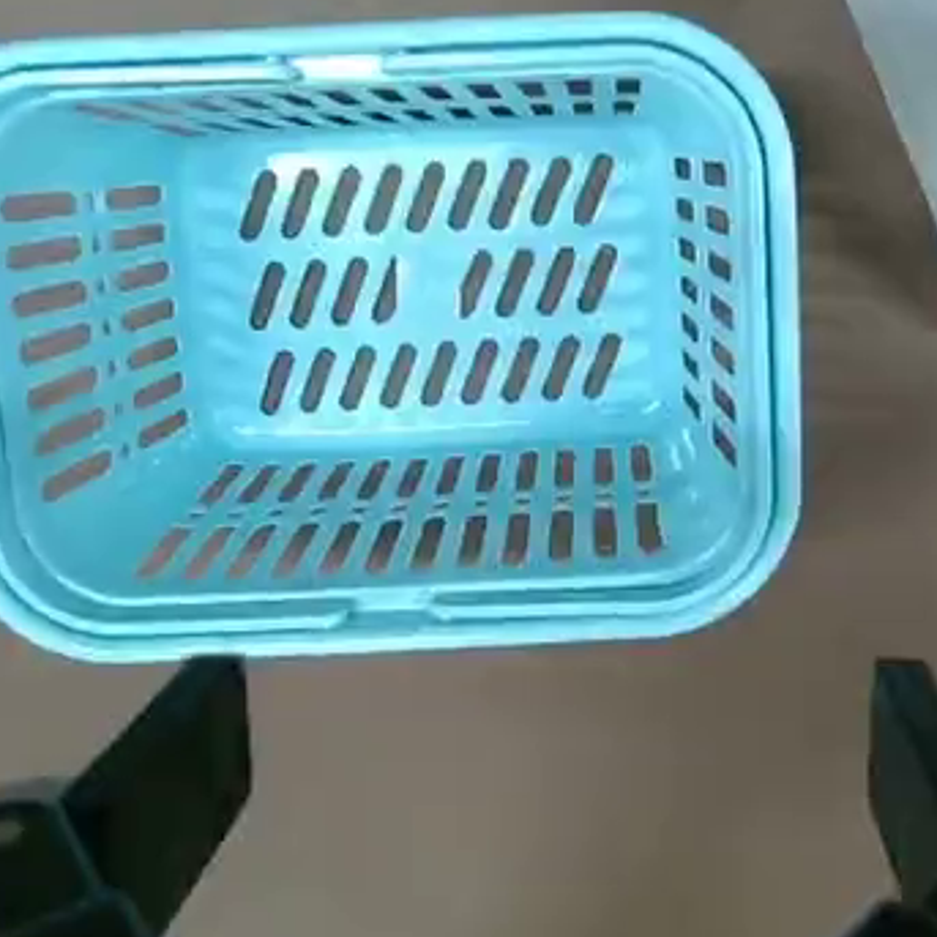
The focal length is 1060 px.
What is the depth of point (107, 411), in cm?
47.7
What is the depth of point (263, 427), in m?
0.573
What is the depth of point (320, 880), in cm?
62.1
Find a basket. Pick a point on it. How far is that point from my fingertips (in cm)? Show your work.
Where the fingertips would meet: pixel (566, 676), depth ≈ 15.6 cm
Basket: pixel (345, 348), depth ≈ 56.8 cm
Ahead = object depth - fingertip depth = 56.8 - 15.6 = 41.2 cm
Right of the fingertips ≈ -14.0 cm
Down from the fingertips ≈ -4.2 cm
Straight-line distance = √(ahead² + right² + down²) = √(41.2² + (-14.0)² + (-4.2)²) = 43.7 cm
